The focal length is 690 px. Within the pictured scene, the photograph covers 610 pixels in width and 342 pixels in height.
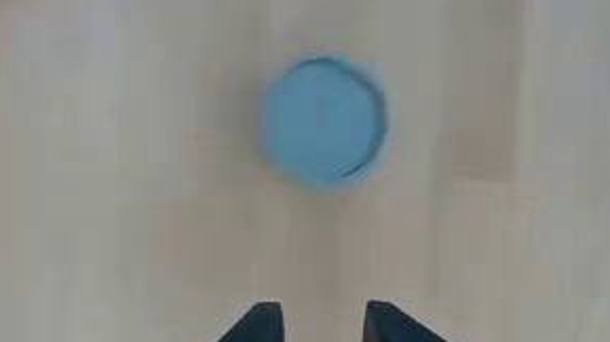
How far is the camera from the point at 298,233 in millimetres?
368

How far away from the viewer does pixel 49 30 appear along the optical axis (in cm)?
34.8

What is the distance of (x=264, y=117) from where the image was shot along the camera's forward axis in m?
0.339

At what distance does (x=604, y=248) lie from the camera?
0.399 metres

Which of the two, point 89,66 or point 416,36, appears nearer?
point 89,66

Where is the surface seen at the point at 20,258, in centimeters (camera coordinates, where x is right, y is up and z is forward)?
(-14.8, -4.6, 34.3)

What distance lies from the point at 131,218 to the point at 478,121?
19.6 cm

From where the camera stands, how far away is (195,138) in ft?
1.181

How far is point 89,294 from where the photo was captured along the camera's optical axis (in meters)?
0.349

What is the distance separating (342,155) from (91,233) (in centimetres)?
13.6

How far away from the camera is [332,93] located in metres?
0.347

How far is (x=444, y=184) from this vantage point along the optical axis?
0.383m

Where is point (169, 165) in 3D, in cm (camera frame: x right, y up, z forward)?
(-7.2, 0.2, 35.7)

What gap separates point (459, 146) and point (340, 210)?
0.075 metres

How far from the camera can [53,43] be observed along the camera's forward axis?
34.8cm

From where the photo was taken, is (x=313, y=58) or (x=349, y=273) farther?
(x=349, y=273)

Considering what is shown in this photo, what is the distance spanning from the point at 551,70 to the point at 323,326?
0.190m

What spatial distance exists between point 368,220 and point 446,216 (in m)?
0.044

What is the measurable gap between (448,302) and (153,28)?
0.716ft

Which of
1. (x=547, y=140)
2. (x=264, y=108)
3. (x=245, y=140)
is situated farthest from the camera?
(x=547, y=140)

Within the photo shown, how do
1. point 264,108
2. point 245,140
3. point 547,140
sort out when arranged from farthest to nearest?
point 547,140, point 245,140, point 264,108

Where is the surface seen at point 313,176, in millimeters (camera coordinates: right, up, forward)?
(4, -3, 341)
